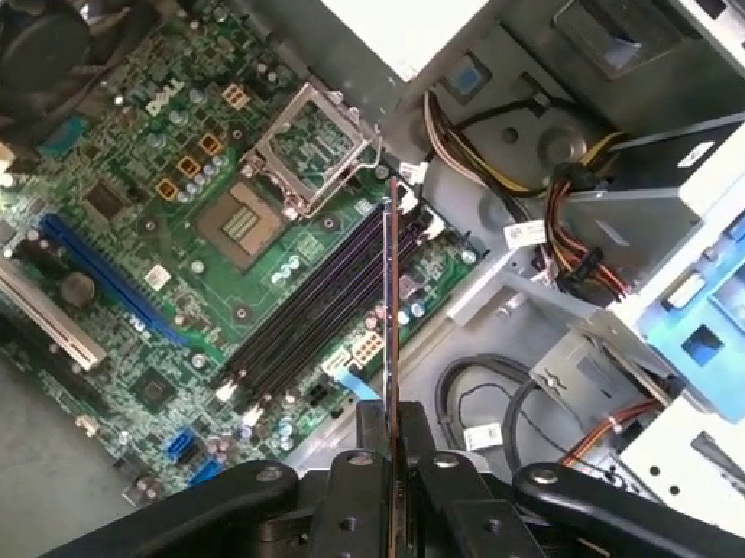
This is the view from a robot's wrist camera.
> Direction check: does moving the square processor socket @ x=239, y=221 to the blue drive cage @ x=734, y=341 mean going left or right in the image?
right
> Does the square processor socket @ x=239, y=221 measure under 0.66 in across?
nope
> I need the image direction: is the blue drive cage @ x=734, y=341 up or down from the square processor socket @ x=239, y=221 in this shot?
down
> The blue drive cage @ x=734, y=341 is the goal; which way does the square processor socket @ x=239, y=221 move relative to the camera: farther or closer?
closer
